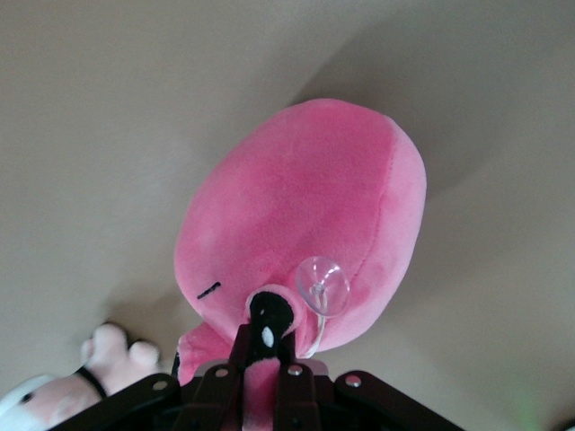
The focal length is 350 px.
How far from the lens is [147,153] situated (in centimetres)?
34.1

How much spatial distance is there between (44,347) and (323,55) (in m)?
0.620

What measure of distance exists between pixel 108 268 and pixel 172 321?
110 mm

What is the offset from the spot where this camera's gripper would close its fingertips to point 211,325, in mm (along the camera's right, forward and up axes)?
(-27, 4, 7)

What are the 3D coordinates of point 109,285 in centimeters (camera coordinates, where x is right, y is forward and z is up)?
(-23.8, 45.6, -9.1)

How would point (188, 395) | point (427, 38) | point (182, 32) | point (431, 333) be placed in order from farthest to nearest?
point (431, 333), point (182, 32), point (427, 38), point (188, 395)

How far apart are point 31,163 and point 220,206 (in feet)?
1.033

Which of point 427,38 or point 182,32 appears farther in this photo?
point 182,32

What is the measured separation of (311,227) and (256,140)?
68 millimetres

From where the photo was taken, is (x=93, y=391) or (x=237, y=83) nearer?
(x=237, y=83)

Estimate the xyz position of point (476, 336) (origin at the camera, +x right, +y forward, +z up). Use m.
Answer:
(0.215, 0.397, -0.138)

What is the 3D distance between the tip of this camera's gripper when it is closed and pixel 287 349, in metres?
0.032

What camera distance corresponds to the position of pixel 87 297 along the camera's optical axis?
477 mm

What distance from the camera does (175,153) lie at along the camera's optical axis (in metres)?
0.336

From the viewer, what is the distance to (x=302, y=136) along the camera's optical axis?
7.29 inches

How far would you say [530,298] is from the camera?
0.358 m

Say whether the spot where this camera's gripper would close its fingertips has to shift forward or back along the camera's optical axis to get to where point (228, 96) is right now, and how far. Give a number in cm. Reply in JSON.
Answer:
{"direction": "forward", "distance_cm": 13.5}

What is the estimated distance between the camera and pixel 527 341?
38.9 centimetres

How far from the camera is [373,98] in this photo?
281 mm

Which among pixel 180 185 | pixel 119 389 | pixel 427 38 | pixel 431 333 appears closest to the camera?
pixel 427 38

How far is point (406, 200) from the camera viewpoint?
0.171 meters

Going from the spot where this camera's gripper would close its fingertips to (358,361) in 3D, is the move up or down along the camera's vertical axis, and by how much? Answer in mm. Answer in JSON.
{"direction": "down", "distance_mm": 130}

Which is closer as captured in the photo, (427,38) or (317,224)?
(317,224)

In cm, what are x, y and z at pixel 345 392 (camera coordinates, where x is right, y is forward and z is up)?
(1.7, 10.6, -5.4)

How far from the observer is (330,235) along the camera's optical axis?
6.30 inches

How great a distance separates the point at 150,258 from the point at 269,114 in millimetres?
234

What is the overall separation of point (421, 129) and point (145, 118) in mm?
247
